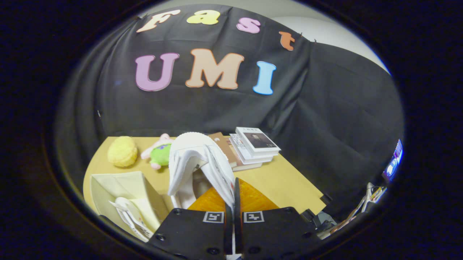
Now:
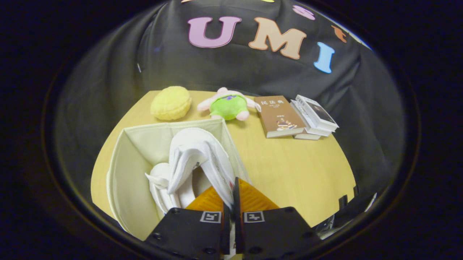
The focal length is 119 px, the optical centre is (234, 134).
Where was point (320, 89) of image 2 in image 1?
[263, 113]
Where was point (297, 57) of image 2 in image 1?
[235, 86]
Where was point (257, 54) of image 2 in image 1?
[195, 92]
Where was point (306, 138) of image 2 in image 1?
[245, 168]
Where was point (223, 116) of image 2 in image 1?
[159, 163]
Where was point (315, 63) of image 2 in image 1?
[254, 88]
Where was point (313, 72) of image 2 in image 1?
[254, 97]
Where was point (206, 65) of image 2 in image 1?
[152, 110]
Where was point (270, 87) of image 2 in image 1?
[212, 123]
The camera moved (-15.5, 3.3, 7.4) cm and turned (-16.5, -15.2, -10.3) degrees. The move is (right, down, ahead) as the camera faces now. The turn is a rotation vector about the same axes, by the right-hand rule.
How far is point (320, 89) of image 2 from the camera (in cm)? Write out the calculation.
Match in image 1: (263, 113)
Lens distortion: too large to triangulate
Depth by eye ≈ 69.8 cm
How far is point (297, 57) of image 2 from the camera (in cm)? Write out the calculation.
Match in image 1: (235, 86)
Lens distortion: too large to triangulate
Depth by eye ≈ 54.5 cm
